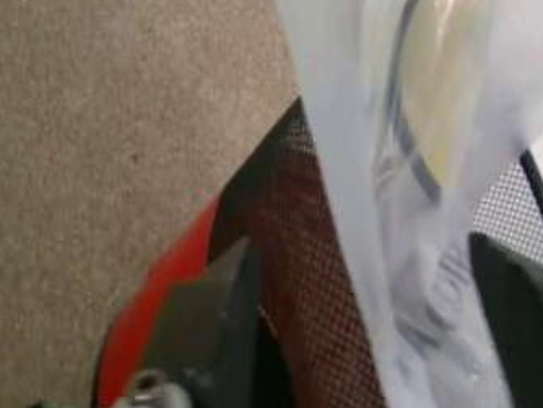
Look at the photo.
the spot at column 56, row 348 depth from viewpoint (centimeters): 36.6
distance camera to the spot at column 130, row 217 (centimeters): 43.8
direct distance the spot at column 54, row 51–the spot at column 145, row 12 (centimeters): 10.7
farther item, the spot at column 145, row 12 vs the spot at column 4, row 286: spot at column 145, row 12
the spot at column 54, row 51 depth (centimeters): 44.3
